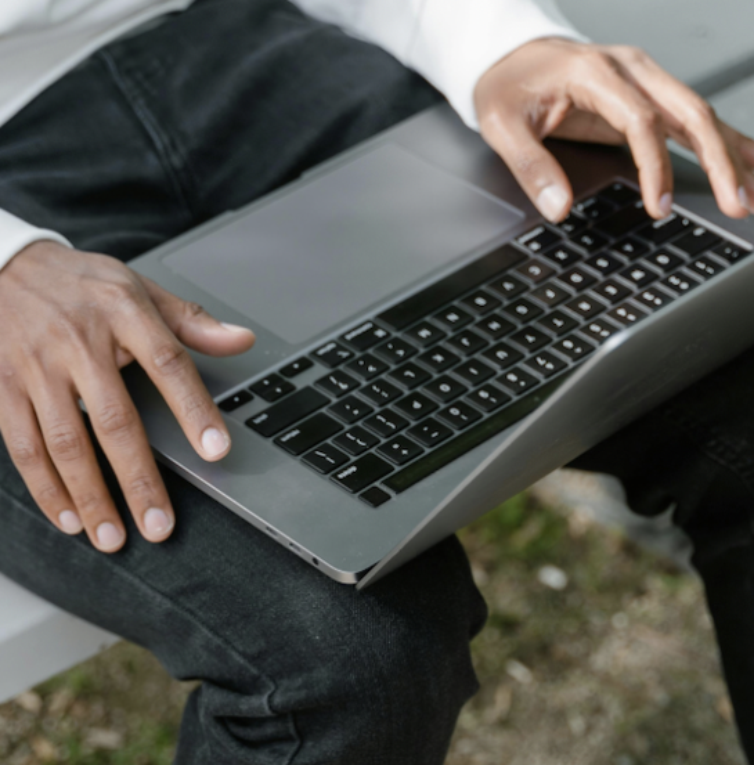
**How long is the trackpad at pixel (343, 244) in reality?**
16.5 centimeters.

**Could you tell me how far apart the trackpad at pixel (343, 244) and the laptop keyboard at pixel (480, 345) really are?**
10.5 centimeters.

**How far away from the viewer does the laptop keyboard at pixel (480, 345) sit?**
76.7 centimeters.

